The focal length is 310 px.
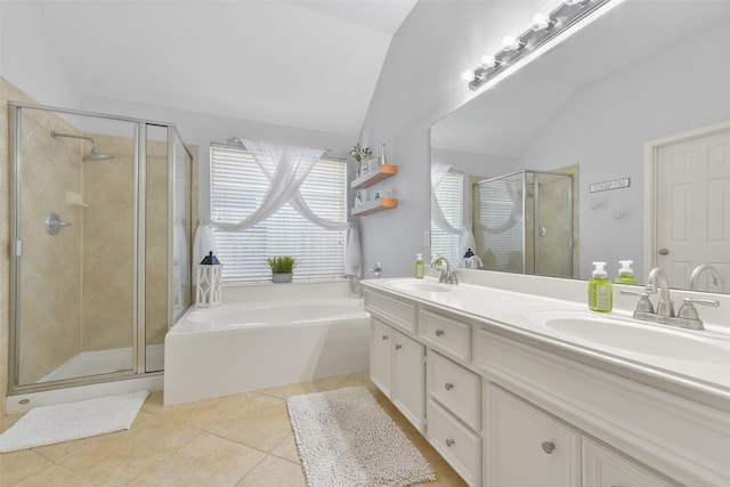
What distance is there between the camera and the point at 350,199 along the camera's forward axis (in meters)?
3.55

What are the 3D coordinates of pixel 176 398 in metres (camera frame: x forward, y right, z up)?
(1.97, -1.20, -0.98)

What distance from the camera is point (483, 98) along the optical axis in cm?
174

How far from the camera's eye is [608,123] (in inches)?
45.2

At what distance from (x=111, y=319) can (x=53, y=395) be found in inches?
23.0

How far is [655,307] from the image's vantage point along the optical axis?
3.14ft

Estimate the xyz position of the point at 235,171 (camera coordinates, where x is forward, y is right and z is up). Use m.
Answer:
(3.12, -1.30, 0.72)

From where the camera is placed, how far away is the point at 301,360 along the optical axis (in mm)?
2293

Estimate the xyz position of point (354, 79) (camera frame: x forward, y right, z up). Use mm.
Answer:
(3045, -106, 1609)

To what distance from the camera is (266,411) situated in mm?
1894

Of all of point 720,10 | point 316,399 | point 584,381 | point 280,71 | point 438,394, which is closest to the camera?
point 584,381

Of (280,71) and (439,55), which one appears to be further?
(280,71)

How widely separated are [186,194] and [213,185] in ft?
0.99

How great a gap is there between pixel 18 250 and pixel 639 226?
10.5 feet

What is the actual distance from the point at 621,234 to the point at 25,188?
3.21 meters

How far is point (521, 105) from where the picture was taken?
1536 millimetres

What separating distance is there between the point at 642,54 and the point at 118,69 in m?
3.41

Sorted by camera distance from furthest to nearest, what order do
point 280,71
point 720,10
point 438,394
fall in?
point 280,71 → point 438,394 → point 720,10

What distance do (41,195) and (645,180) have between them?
10.8 feet

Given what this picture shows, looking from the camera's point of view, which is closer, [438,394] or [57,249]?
[438,394]

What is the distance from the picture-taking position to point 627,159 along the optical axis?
42.8 inches

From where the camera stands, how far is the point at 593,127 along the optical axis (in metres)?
1.20
